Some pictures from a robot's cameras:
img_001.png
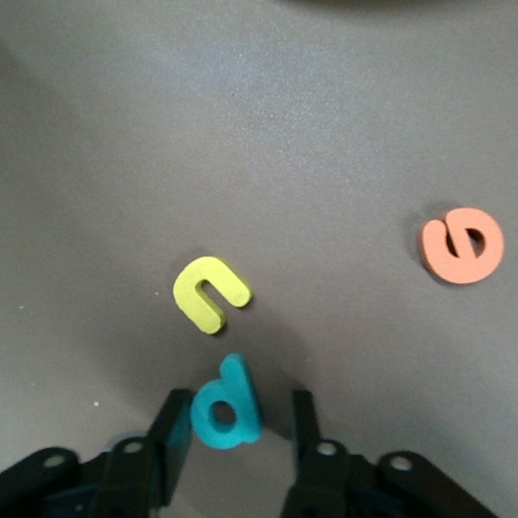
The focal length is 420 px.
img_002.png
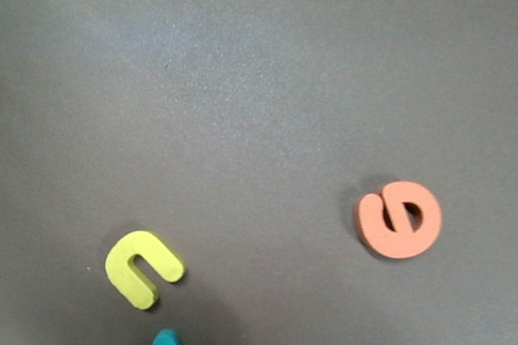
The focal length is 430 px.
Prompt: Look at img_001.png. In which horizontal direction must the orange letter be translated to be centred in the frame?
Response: left

